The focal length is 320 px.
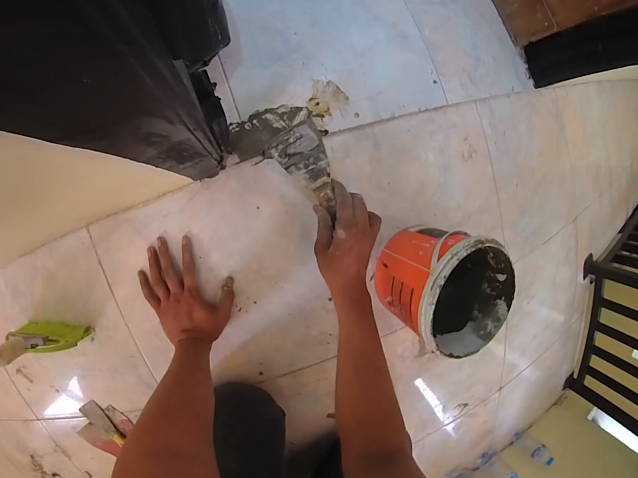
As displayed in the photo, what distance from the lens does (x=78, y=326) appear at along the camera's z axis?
424 millimetres

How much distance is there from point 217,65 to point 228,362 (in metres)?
0.516

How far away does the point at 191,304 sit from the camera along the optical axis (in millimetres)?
455

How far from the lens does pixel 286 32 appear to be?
0.442m

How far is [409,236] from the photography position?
524 millimetres

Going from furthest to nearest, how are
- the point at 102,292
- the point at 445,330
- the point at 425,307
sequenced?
the point at 445,330 > the point at 102,292 > the point at 425,307

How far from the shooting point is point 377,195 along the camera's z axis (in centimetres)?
54.6

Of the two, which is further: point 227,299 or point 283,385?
point 283,385

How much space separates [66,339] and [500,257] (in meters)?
0.707

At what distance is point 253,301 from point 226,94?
34.5cm

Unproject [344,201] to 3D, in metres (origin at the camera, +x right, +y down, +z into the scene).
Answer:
(0.035, -0.051, 0.431)

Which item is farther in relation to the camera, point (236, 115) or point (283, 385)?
point (283, 385)

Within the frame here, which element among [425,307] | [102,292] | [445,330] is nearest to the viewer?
[425,307]

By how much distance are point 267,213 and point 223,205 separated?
0.073 meters

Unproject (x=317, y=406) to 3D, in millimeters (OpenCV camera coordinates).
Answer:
(10, 350, 593)

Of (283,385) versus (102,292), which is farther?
(283,385)

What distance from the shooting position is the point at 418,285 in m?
0.426

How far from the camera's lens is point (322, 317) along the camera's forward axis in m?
0.556

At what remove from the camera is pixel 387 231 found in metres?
0.561

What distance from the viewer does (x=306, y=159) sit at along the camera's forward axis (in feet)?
1.409

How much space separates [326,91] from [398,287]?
1.095ft

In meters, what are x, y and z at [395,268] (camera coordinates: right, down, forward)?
(0.125, 0.047, 0.497)

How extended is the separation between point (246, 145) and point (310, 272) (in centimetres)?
23.5
